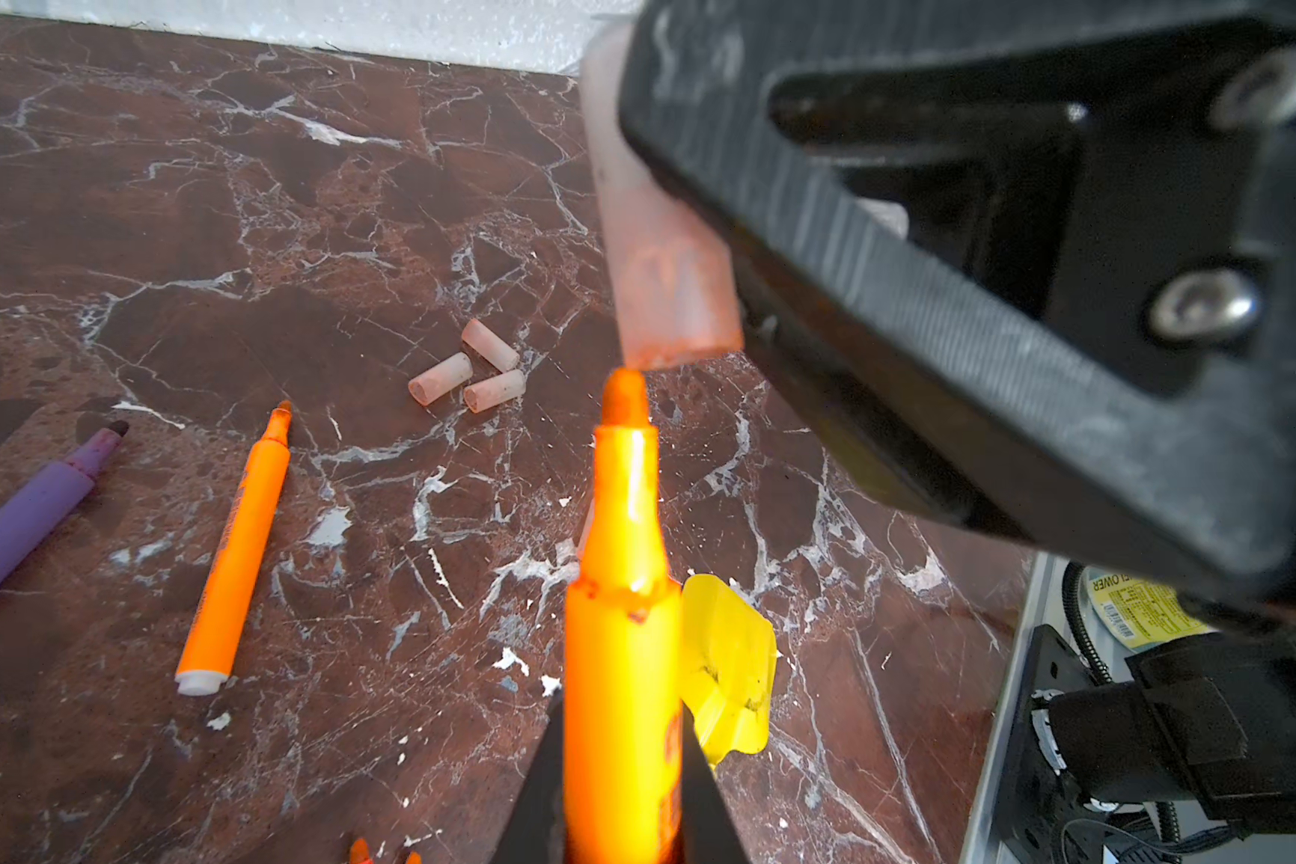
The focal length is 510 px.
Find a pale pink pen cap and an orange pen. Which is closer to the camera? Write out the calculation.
Pale pink pen cap: pixel (449, 372), depth: about 29.4 cm
Orange pen: pixel (204, 668), depth: about 18.0 cm
Comparison: 18.0 < 29.4
Closer: orange pen
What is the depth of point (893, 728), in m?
0.317
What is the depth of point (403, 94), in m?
0.435
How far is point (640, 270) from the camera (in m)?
0.058
